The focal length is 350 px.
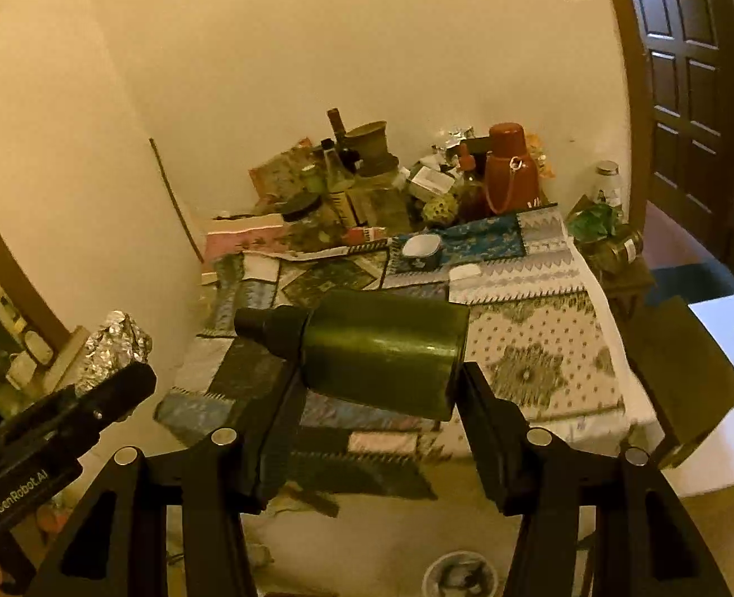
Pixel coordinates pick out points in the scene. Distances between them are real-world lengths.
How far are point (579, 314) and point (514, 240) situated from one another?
0.687ft

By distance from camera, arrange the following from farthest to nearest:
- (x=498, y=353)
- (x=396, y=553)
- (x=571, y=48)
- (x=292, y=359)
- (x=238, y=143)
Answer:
1. (x=238, y=143)
2. (x=396, y=553)
3. (x=571, y=48)
4. (x=498, y=353)
5. (x=292, y=359)

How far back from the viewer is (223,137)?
906mm

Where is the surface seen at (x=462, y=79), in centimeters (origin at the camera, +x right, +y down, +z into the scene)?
(23.1, -53.4, 69.2)

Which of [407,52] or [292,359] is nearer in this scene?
[292,359]

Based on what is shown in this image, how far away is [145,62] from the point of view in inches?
28.78

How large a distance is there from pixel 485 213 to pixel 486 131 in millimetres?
319

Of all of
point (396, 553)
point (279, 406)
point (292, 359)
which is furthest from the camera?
point (396, 553)

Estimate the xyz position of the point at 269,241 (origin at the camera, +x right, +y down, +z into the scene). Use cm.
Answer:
(-22.9, -13.2, 77.1)

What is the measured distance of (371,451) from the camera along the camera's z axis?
380 mm

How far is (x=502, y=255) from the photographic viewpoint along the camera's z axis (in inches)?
21.68

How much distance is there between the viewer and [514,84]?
66.8cm

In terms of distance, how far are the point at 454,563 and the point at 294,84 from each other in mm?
1323

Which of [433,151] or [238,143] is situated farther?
[238,143]

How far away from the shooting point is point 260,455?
74 millimetres

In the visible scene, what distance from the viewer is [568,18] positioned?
50.4 cm

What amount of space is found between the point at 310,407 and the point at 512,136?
529 mm

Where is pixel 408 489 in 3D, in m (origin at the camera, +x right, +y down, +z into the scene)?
(0.061, 0.294, 0.466)

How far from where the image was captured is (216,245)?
792mm

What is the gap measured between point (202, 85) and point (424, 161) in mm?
699

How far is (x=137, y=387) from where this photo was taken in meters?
0.132

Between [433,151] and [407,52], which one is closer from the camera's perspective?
[407,52]

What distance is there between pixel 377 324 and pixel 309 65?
0.882 meters
